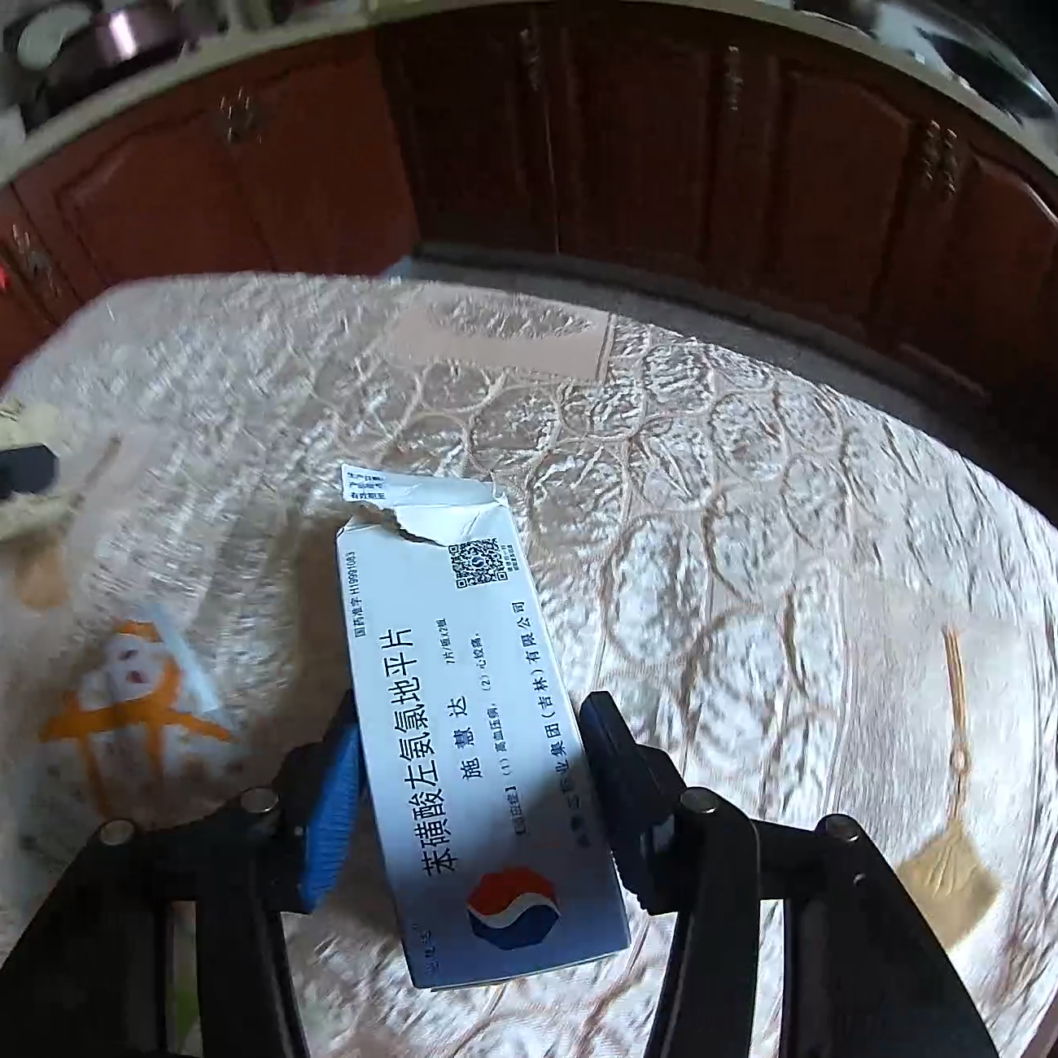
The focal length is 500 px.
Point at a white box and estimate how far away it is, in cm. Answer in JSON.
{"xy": [502, 876], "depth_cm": 8.4}
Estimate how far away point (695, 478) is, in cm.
14.3
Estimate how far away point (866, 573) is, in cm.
11.7
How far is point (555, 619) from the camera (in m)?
0.129
